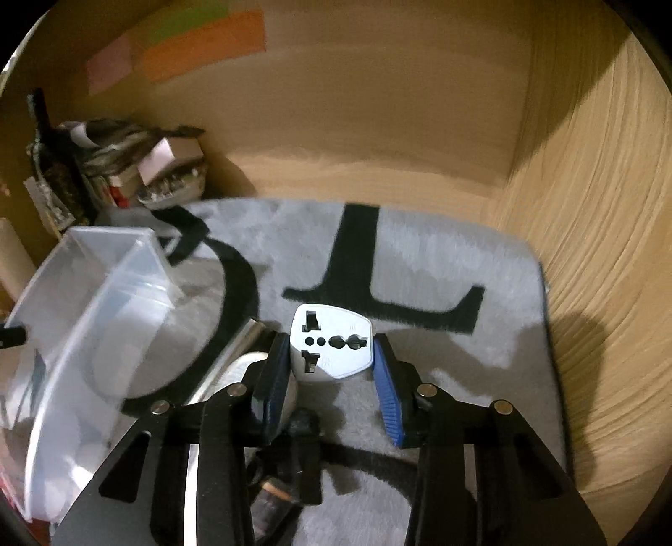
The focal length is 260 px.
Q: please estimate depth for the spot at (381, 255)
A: Its depth is about 24.1 cm.
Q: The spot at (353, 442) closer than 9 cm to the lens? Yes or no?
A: No.
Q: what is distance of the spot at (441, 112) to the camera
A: 24.3 cm.
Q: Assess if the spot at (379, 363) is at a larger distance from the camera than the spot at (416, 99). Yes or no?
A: No.
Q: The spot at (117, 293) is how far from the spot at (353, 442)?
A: About 27.7 cm, straight-line.
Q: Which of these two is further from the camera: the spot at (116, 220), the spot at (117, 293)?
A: The spot at (116, 220).
